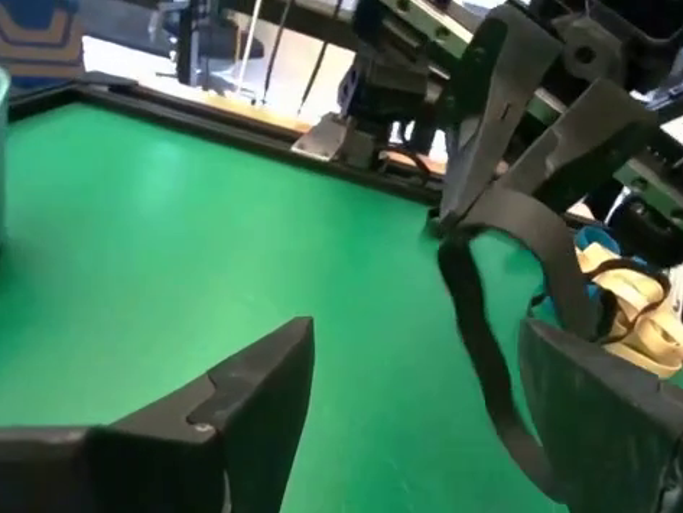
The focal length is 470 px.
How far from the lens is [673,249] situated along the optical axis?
0.195 meters

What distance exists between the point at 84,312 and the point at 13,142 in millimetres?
266

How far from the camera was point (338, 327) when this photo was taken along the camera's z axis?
1.162 ft

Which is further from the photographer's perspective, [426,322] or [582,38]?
[426,322]

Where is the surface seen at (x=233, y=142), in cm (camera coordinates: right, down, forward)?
(-13.0, -13.8, 57.8)

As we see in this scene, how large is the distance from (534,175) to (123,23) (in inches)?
128.25

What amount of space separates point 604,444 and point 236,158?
1.737 feet

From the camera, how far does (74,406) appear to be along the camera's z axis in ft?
0.855

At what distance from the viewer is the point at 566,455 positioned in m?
0.082

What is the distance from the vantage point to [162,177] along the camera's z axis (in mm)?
483

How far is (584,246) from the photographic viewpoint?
485mm

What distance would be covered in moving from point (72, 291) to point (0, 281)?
0.146ft

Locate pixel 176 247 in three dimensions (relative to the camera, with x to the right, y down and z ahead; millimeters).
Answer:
(-134, -7, 393)

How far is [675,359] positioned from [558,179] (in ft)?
1.056

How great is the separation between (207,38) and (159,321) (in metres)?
1.975

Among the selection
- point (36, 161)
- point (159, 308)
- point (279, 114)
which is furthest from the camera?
point (279, 114)

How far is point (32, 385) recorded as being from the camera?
0.875 ft

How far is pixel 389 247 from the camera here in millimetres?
462

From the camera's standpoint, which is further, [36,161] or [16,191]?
[36,161]

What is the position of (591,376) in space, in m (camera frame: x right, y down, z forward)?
(0.041, 0.020, 0.073)

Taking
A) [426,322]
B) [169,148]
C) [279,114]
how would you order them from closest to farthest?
[426,322], [169,148], [279,114]

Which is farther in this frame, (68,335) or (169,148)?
(169,148)

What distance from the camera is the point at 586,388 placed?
7.5 cm
